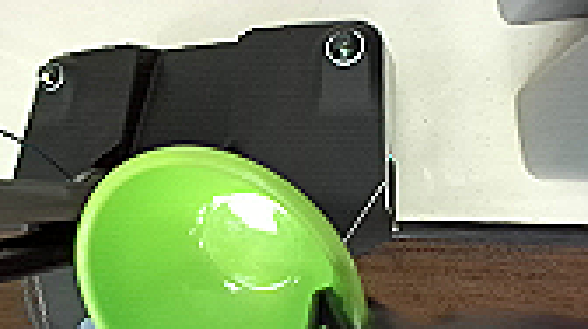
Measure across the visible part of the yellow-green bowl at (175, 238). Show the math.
True size ≈ 11.7 cm
Opposite edges: (78, 238), (337, 238)
Apparent size = 337 − 78 = 259 px
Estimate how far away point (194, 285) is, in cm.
16.4
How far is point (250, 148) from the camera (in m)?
0.466
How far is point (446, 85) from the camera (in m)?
0.682
